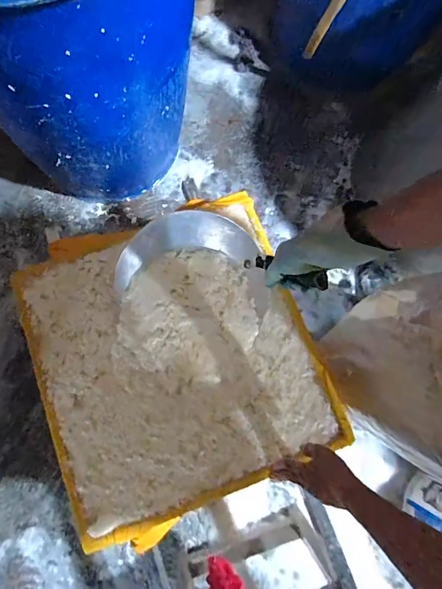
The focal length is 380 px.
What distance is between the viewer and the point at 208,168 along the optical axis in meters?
1.376

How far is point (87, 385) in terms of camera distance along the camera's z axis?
77.6 centimetres

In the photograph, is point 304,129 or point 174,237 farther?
point 304,129

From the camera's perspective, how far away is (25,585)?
1256 millimetres

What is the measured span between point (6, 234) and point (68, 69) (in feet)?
2.956

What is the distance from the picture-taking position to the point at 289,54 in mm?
1436

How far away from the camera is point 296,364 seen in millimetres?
837

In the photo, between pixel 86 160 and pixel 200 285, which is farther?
pixel 86 160

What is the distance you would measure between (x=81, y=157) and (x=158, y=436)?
0.696 metres

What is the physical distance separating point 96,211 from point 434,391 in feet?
3.693

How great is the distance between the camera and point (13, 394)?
49.67 inches

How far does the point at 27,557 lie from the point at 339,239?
4.470 ft

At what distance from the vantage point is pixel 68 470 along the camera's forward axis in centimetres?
76.8

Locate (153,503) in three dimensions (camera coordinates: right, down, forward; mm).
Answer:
(-138, 379, 778)

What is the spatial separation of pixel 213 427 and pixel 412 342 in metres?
0.403

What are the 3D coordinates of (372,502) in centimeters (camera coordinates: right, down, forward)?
(19.6, 26.9, 61.1)

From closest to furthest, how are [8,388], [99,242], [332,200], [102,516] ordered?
[102,516] < [99,242] < [8,388] < [332,200]

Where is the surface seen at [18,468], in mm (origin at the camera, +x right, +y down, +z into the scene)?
(-675, 550, 1258)

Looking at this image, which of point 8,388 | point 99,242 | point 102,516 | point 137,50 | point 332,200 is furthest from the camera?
point 332,200

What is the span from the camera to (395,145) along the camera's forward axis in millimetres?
1494

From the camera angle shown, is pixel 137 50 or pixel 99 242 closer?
pixel 137 50

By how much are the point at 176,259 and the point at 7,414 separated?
0.910 metres

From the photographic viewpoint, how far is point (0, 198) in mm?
1277
